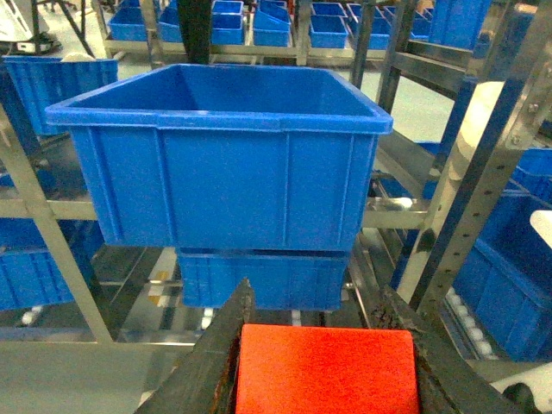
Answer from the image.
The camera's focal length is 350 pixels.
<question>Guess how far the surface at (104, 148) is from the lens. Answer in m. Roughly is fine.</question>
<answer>roughly 0.36 m</answer>
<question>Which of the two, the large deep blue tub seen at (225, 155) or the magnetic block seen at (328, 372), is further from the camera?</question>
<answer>the large deep blue tub</answer>
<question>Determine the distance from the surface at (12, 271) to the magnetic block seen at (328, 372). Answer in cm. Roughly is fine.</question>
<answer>roughly 100 cm</answer>
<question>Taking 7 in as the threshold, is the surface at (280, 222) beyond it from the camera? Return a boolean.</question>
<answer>true</answer>
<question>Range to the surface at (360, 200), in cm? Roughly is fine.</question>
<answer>roughly 39 cm</answer>
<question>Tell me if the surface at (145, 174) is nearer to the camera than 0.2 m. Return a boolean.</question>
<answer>false</answer>
